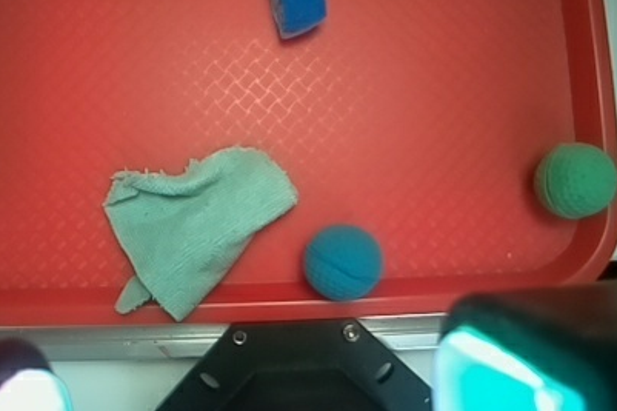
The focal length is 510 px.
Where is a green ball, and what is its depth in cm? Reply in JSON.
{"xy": [576, 180], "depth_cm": 26.8}
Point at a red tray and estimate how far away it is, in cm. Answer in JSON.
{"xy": [66, 91], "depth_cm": 28.8}
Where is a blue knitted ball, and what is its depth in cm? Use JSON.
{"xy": [343, 262], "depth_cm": 26.5}
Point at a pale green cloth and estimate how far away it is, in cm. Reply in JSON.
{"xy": [197, 222], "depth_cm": 26.6}
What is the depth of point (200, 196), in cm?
27.1
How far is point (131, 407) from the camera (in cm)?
27.8
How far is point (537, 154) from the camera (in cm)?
29.4
